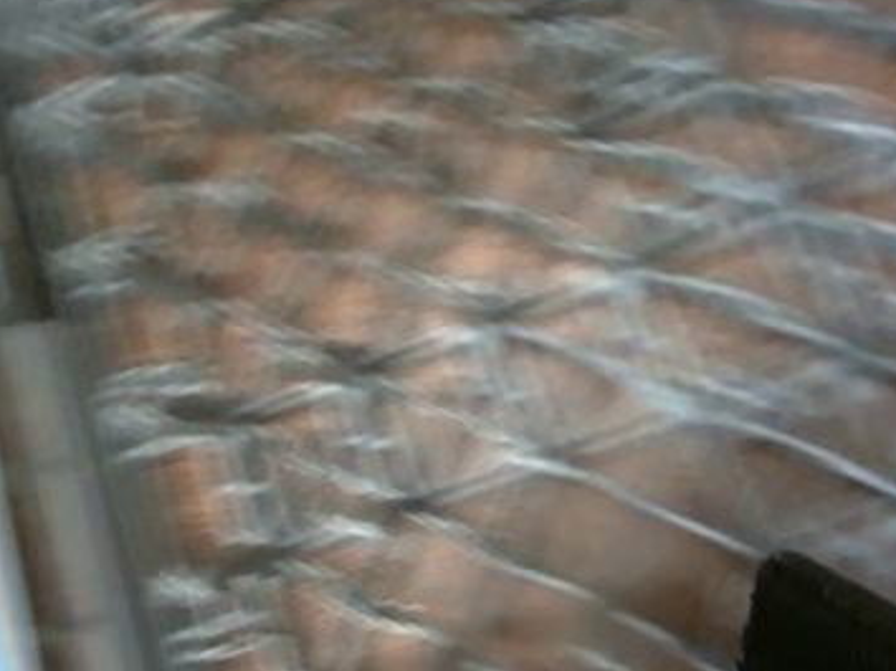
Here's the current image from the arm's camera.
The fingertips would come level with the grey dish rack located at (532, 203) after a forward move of 22.5 cm.
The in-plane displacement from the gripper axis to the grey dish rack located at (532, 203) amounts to 6.6 cm right and 2.7 cm down.
